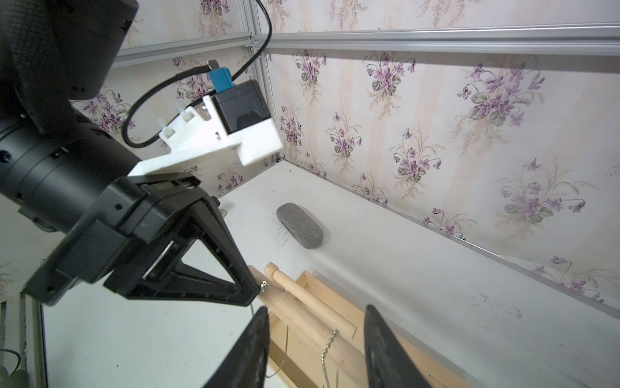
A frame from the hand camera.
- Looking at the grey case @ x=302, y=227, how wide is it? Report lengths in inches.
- Approximately 2.4 inches.
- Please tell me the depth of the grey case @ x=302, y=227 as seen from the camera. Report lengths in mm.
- Approximately 540 millimetres.
